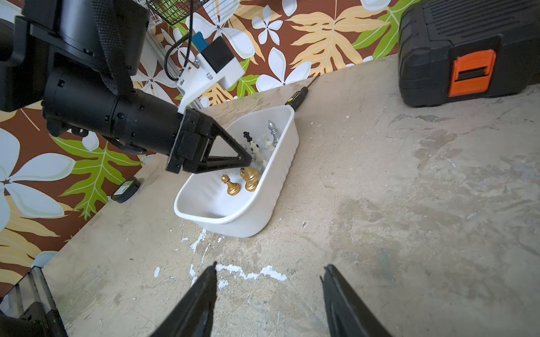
(1) State the distance between the gripper fingertips and the yellow-tipped black screwdriver at <297, 98>. Answer in cm.
Solution: 43.2cm
(2) For the gripper to line up with the black case at <447, 29>, what vertical move in the gripper frame is needed? Answer in cm.
Solution: up: 13.2cm
(3) How far away is the gold pawn at <233, 186> from the hand's fingertips? Answer in cm.
Solution: 26.4cm
